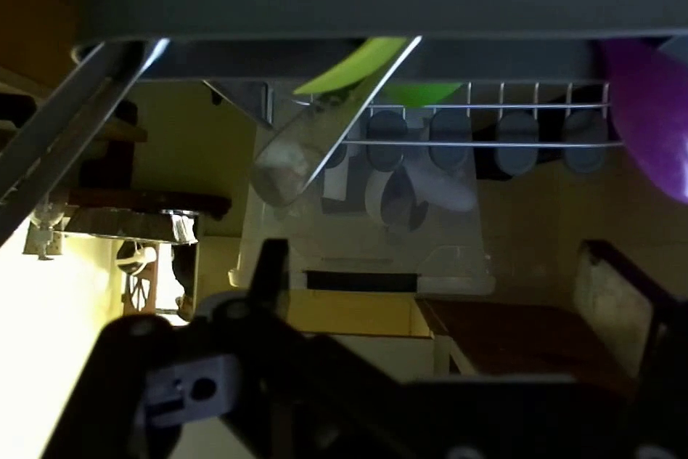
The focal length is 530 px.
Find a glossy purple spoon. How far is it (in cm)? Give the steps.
Position in the image: (672, 122)
Opposite edges: (660, 52), (684, 202)
Size in the image = √((684 - 660)² + (202 - 52)²) = 152 px
Actual size ≈ 5.0 cm
Distance from the camera = focal length × actual size / size in the image = 530 × 5.0 / 152 = 17.4 cm
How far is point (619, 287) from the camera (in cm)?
13.6
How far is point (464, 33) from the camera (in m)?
0.14
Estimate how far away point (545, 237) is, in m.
1.12
